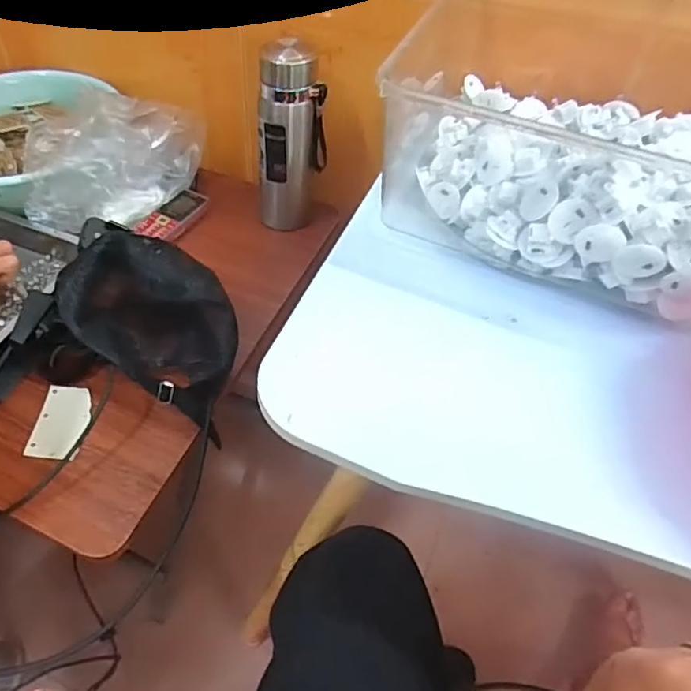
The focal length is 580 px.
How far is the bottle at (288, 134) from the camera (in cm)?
73.7
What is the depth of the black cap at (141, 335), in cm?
59.6
